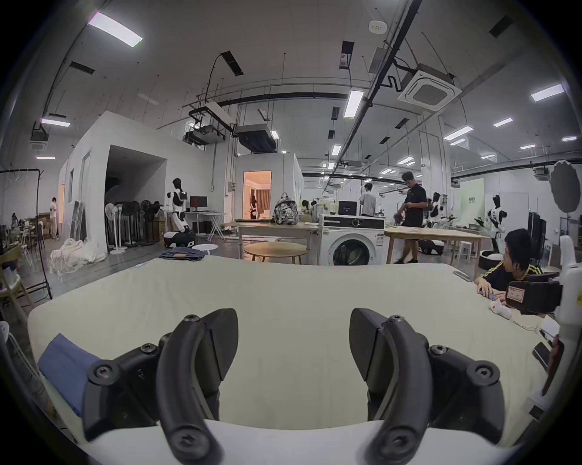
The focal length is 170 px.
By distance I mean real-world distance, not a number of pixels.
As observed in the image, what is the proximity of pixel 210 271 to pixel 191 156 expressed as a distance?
5.768m

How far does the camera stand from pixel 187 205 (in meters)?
4.996

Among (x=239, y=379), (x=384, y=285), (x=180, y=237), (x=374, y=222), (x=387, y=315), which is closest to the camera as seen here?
(x=239, y=379)

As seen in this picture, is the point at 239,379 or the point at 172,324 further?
the point at 172,324

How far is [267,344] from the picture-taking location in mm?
367

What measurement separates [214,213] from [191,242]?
2173 millimetres

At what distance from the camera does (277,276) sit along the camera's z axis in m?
0.823

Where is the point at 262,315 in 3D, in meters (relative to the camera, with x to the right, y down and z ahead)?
(-0.090, 0.255, 0.487)

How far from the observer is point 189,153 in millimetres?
4733

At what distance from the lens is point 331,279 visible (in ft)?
2.624

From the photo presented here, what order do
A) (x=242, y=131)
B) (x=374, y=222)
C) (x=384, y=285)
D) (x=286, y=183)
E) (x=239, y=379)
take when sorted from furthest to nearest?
(x=286, y=183)
(x=242, y=131)
(x=374, y=222)
(x=384, y=285)
(x=239, y=379)

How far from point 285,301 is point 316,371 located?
1.025ft

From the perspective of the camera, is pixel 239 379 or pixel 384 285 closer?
pixel 239 379

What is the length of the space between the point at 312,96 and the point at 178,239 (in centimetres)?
444.4

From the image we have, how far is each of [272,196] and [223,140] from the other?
2.879 metres

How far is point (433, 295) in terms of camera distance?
21.89 inches

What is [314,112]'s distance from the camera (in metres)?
6.123

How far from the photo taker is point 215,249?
182.7cm

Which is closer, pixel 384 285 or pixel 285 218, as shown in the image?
pixel 384 285

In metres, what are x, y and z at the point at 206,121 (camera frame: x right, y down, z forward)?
(-2.844, -3.746, 4.536)

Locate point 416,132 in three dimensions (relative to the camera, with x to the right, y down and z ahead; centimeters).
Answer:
(532.8, -427.8, 522.7)

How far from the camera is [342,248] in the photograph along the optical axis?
60.94 inches

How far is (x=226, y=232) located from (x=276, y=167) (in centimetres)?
309.5
